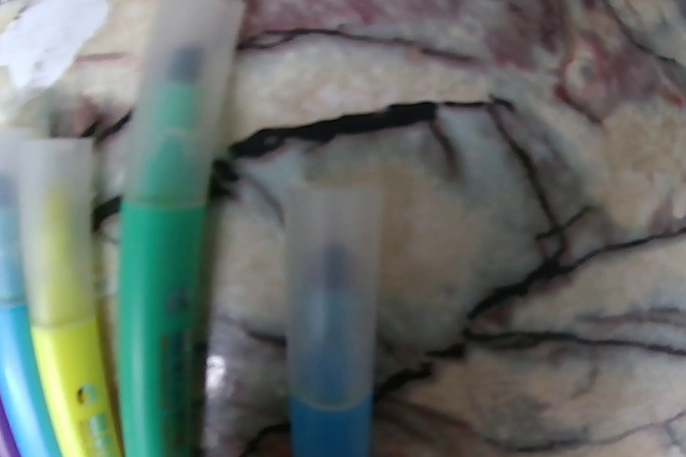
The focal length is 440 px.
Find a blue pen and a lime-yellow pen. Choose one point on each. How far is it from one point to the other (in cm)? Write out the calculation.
Blue pen: pixel (331, 223), depth ≈ 6.4 cm
Lime-yellow pen: pixel (57, 193), depth ≈ 6.6 cm
Offset in the image plane ≈ 5.2 cm
Depth offset = 6.6 - 6.4 = 0.2 cm
Total distance = sqrt(offset in the image plane^2 + depth offset^2) = sqrt(5.2^2 + 0.2^2) = 5.2 cm
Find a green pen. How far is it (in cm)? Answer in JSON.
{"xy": [189, 52], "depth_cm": 6.1}
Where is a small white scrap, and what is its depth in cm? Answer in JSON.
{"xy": [43, 41], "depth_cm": 6.6}
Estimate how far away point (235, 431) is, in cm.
8.7
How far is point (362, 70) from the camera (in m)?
0.07
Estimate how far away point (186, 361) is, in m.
0.07
